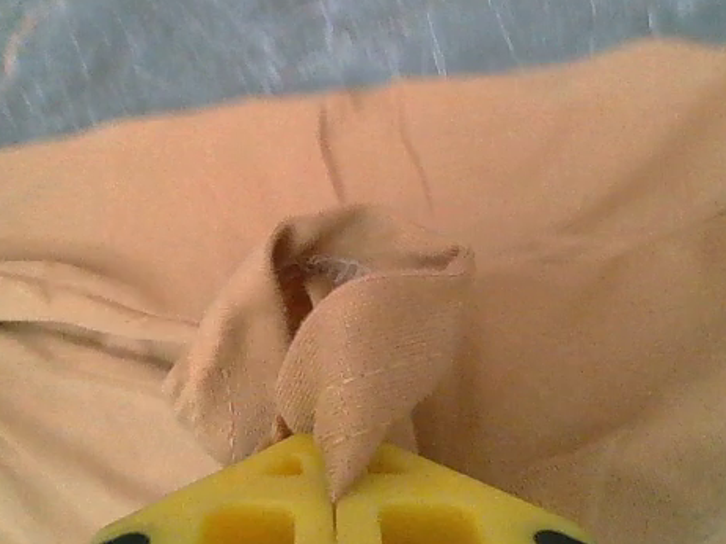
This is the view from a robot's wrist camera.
* **depth at pixel column 109, row 436:** 285 mm.
* **range to pixel column 711, row 496:** 177 mm.
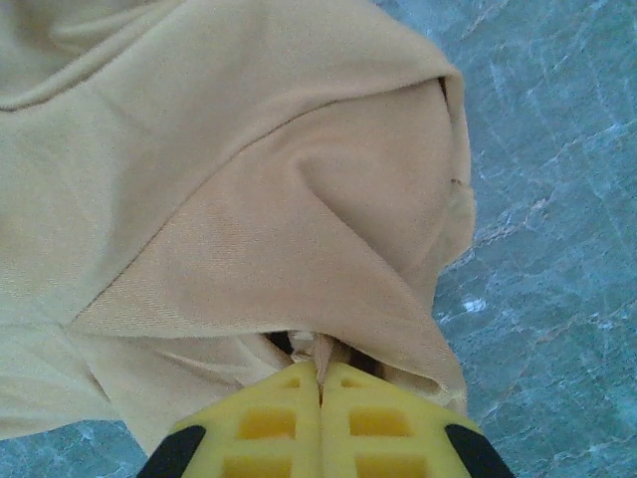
* **depth at pixel column 418, row 51:** 111 mm.
* **range to pixel column 309, row 225:** 107 mm.
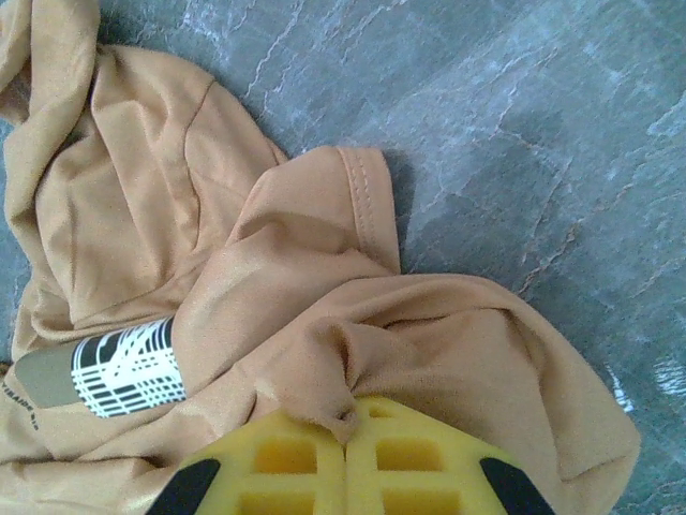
* **depth at pixel column 455, row 70:** 133 mm.
* **range to pixel column 638, row 217:** 124 mm.
